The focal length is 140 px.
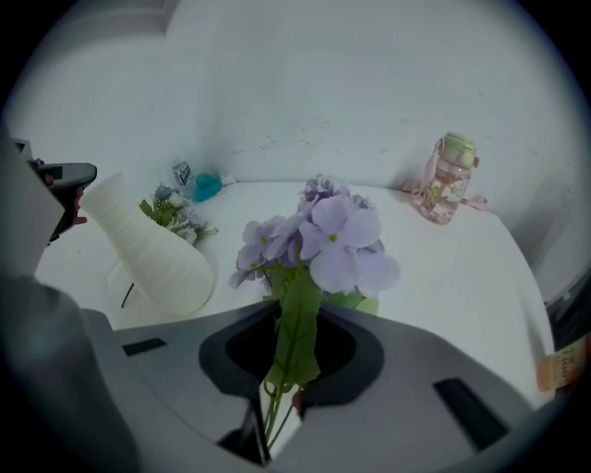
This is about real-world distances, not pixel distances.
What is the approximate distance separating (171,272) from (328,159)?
0.430m

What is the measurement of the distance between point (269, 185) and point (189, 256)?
376 millimetres

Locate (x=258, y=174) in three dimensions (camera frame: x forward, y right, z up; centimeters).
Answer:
(49.7, -14.8, 23.1)

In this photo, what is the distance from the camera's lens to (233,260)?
0.243m

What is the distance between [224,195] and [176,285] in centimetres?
42.0

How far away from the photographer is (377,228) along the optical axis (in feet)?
0.284

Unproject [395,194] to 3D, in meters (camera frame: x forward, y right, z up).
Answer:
(0.327, 0.269, 0.110)

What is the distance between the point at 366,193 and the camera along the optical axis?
0.347 meters

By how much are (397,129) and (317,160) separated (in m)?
0.233

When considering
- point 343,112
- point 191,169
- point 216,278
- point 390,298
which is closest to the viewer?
point 390,298

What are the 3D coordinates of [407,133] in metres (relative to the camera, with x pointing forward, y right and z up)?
(0.241, 0.270, 0.247)

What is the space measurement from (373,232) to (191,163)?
756 mm

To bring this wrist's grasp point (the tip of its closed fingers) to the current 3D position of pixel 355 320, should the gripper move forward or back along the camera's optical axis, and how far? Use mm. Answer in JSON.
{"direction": "back", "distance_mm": 37}

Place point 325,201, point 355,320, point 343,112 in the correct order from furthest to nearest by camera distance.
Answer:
point 343,112, point 325,201, point 355,320

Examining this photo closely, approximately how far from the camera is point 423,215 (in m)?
0.249

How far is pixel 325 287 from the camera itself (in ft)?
0.270

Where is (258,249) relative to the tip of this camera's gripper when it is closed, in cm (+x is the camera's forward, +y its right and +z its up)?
(0.1, -2.4, 4.1)

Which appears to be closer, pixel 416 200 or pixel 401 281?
pixel 401 281

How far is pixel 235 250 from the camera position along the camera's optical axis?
262 millimetres

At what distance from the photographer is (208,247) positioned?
0.919 ft

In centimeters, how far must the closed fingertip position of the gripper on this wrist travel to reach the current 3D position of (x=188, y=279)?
13.8

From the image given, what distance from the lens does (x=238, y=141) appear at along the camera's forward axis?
0.423 m

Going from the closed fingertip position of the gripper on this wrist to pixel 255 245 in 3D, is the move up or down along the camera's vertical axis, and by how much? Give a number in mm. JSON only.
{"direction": "up", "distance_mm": 44}

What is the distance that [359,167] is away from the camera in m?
0.354

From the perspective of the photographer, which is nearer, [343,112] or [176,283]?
[176,283]

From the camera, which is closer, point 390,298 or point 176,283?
point 176,283

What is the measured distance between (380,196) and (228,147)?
55.0 cm
